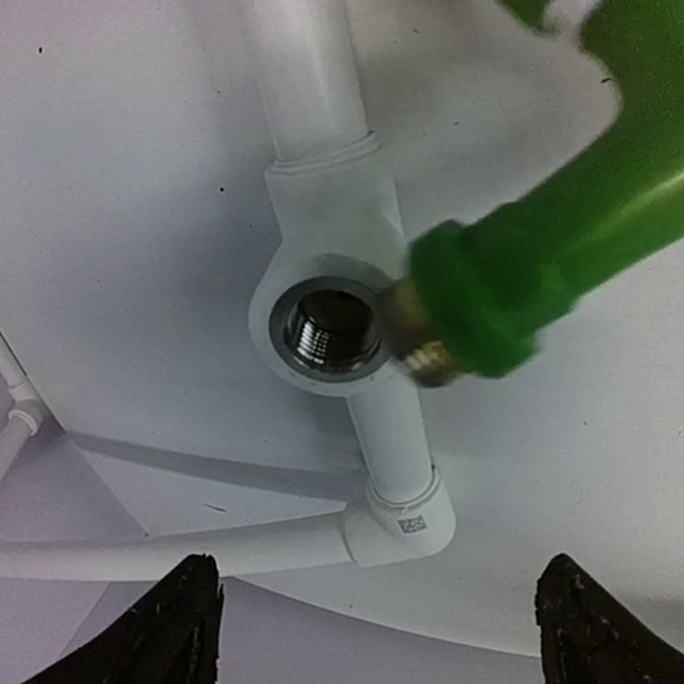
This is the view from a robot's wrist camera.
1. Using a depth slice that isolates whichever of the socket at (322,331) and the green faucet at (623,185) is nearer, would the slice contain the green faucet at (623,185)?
yes
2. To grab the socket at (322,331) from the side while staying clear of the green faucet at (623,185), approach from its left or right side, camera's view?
left
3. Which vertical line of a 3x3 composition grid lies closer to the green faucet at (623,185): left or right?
right
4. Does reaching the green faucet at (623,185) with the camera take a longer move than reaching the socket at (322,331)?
no
